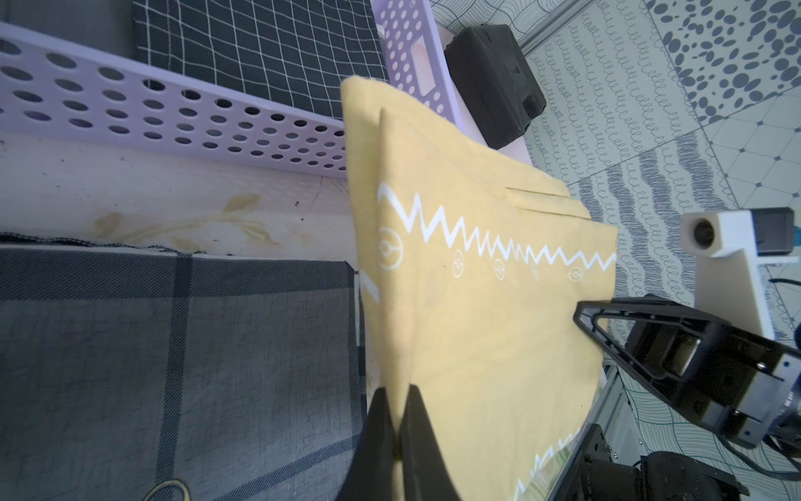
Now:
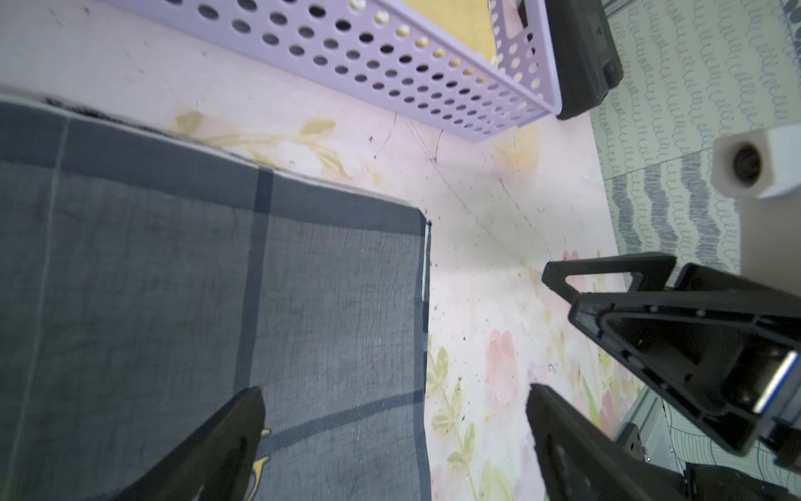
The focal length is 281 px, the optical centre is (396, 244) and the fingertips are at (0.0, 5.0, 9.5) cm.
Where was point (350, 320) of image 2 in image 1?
[281, 379]
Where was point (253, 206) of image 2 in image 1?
[173, 292]
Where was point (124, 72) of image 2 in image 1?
[40, 190]
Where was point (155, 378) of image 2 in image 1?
[71, 475]
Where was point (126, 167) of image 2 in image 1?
[38, 283]
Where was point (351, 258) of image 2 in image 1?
[279, 320]
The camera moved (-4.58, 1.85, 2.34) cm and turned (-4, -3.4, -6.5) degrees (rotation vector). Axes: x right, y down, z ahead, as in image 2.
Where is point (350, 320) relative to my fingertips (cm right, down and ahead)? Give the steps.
Match in image 1: (281, 379)
Lens distortion: small
Corrected for the turn = (281, 379) rotated by (4, 3.4, 6.5) degrees = (290, 341)
Disparity in x = 290 - 350 = -60 px
Pixels from centre = 290 - 396 = -106 px
Depth = (focal length * move right - pixels from centre * move ahead) / disparity = (281 * (-4.58) - (-106) * 2.34) / (-60) = (-1286.98 - (-248.04)) / (-60) = -1038.94 / (-60) = 17.3 cm
Right of the camera ≈ -2.8 cm
Down from the camera ≈ 4.4 cm
Offset = (right, down, depth) - fingertips = (-2.8, 4.4, 17.3) - (0.0, 5.0, 9.5) = (-2.8, -0.6, 7.8) cm
If I closed now, would that point be between the fingertips? no
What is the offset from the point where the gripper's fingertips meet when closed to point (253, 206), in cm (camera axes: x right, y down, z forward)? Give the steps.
Match in image 1: (173, 292)
Lens distortion: small
Corrected for the turn = (173, 292) rotated by (4, 3.4, 6.5) degrees = (198, 247)
Disparity in x = 198 - 253 = -55 px
Pixels from centre = 198 - 396 = -198 px
Depth = (focal length * move right - pixels from centre * move ahead) / disparity = (281 * (-4.58) - (-198) * 2.34) / (-55) = (-1286.98 - (-463.32)) / (-55) = -823.66 / (-55) = 15.0 cm
Right of the camera = (x - centre x) * depth / focal length = (253 - 396) * 15.0 / 281 = -7.6 cm
Down from the camera = (y - centre y) * depth / focal length = (206 - 244) * 15.0 / 281 = -2.0 cm
Offset = (right, down, depth) - fingertips = (-7.6, -2.0, 15.0) - (0.0, 5.0, 9.5) = (-7.6, -7.0, 5.5) cm
If I closed now, would that point be between the fingertips? no
